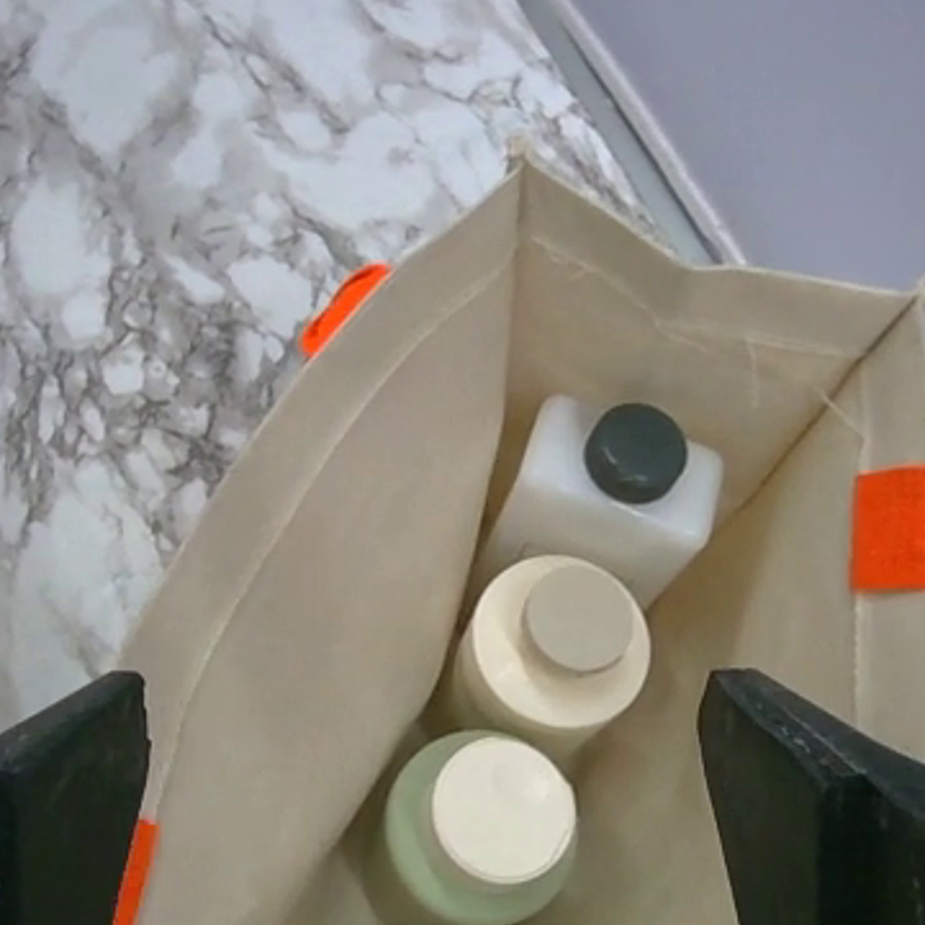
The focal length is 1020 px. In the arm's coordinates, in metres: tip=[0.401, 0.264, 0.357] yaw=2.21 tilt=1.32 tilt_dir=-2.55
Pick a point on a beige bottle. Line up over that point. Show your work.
Beige bottle: pixel (551, 661)
Where the gripper would land: (312, 918)
Error right in the picture: about 0.071 m
Error up in the picture: about 0.071 m
Picture right, in the arm's axes = (cos(yaw), sin(yaw)) = (cos(2.21), sin(2.21)) = (-0.597, 0.803)
Picture up, in the arm's axes = (-sin(yaw), cos(yaw)) = (-0.803, -0.597)
Move = error right * picture right + error up * picture up = 0.071 * (-0.597, 0.803) + 0.071 * (-0.803, -0.597) = (-0.099, 0.015) m
Goal = tip + move = (0.401, 0.264) + (-0.099, 0.015) = (0.302, 0.279) m
Distance to move = sqrt((-0.099)^2 + 0.015^2) = 0.100 m
Lined up already (within 0.02 m)? 0.100 >= 0.02, so no
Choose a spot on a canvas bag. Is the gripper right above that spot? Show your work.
Canvas bag: pixel (402, 414)
Where the gripper would land: (312, 918)
Error right in the picture: about 0.013 m
Error up in the picture: about 0.136 m
Picture right, in the arm's axes = (cos(yaw), sin(yaw)) = (cos(2.21), sin(2.21)) = (-0.597, 0.803)
Picture up, in the arm's axes = (-sin(yaw), cos(yaw)) = (-0.803, -0.597)
Move = error right * picture right + error up * picture up = 0.013 * (-0.597, 0.803) + 0.136 * (-0.803, -0.597) = (-0.117, -0.071) m
Goal = tip + move = (0.401, 0.264) + (-0.117, -0.071) = (0.284, 0.193) m
Distance to move = sqrt((-0.117)^2 + (-0.071)^2) = 0.137 m
Lined up (within 0.02 m)? 0.137 >= 0.02, so no
